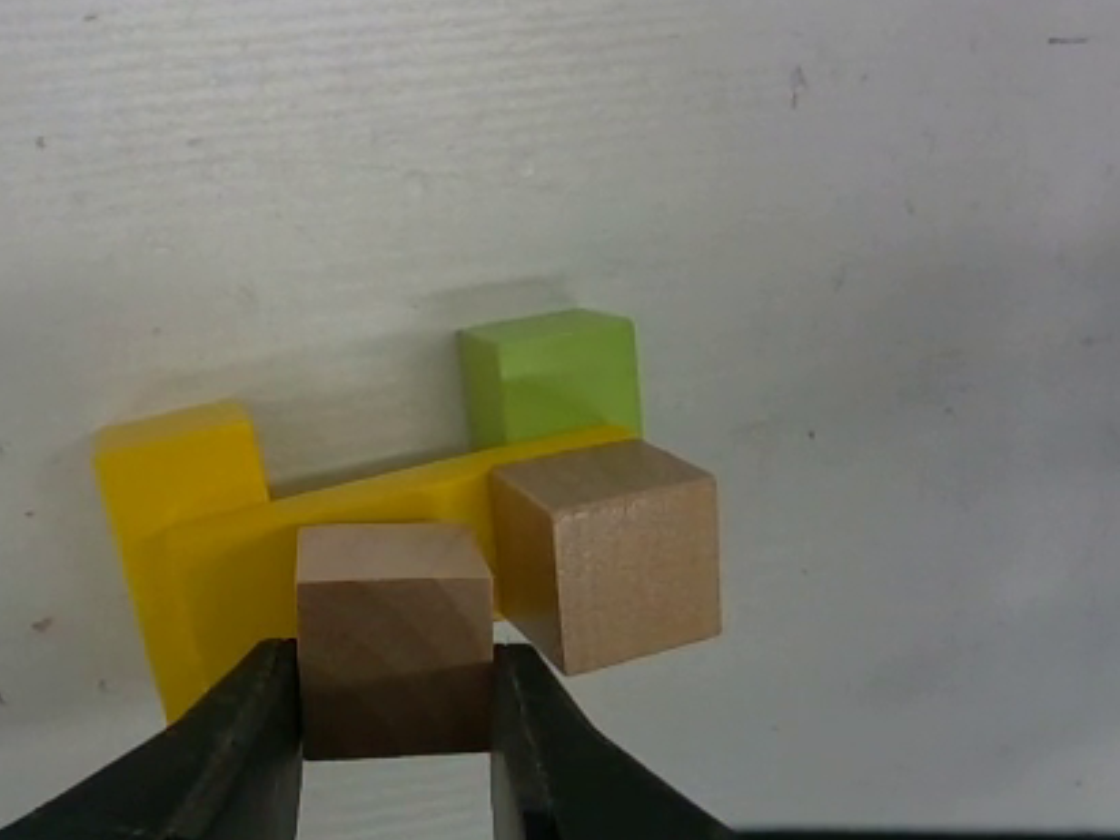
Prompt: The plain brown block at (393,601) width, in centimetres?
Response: 2.5 cm

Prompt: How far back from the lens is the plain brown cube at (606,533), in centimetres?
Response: 14.5 cm

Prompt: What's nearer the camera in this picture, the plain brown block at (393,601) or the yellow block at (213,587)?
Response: the plain brown block

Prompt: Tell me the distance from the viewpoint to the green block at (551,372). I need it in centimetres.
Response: 17.6 cm

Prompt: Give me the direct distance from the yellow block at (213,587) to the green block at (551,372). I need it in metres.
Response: 0.065 m

